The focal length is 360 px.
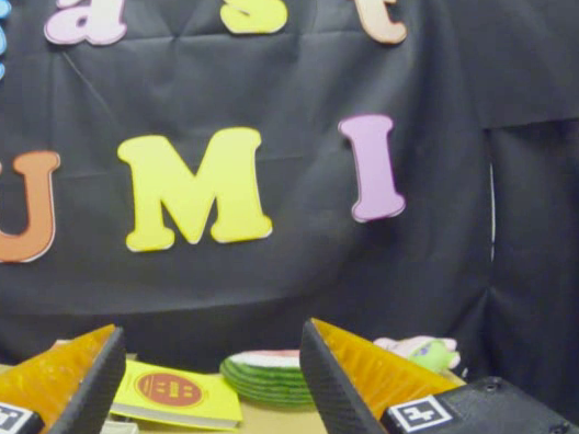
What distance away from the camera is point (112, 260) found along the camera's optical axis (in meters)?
0.816

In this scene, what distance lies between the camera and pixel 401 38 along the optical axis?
100.4 cm

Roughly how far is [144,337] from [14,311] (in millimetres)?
376

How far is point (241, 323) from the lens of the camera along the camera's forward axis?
2.922ft

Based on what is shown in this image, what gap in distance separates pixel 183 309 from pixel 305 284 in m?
0.321

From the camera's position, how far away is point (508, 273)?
3.232 ft

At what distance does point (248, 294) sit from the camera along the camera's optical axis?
89.5 centimetres

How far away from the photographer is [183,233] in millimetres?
869

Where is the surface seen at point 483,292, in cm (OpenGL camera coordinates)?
(66.8, -29.0, -106.9)

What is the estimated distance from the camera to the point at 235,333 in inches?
34.90

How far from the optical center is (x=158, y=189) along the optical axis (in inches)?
33.76

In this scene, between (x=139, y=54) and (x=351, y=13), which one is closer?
(x=139, y=54)

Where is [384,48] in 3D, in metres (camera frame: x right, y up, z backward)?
(0.329, 0.592, -0.998)

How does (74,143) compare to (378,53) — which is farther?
(378,53)

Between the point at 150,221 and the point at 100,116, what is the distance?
0.355 meters

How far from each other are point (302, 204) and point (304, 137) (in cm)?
20.6

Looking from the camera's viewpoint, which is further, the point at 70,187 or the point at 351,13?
the point at 351,13
